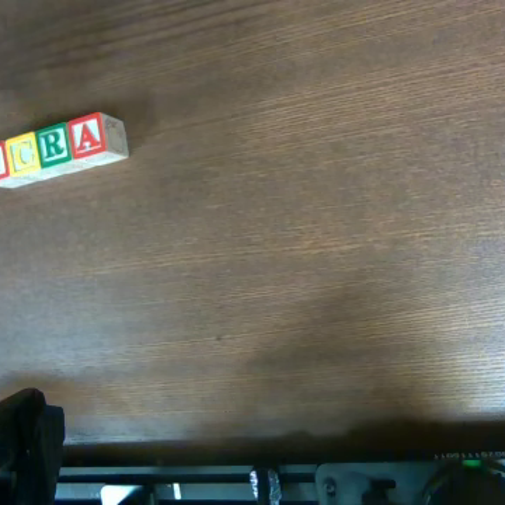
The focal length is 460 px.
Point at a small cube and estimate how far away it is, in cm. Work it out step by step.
Position in the image: (59, 163)
Edges: (52, 127), (65, 173)
Size in pixels = √((65 - 52)² + (173 - 127)²) = 48 px
Real size ≈ 3.5 cm
Depth = focal length × real size / size in pixels = 460 × 3.5 / 48 = 33.5 cm
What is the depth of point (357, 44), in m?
0.313
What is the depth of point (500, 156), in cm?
29.3
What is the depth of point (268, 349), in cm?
33.9
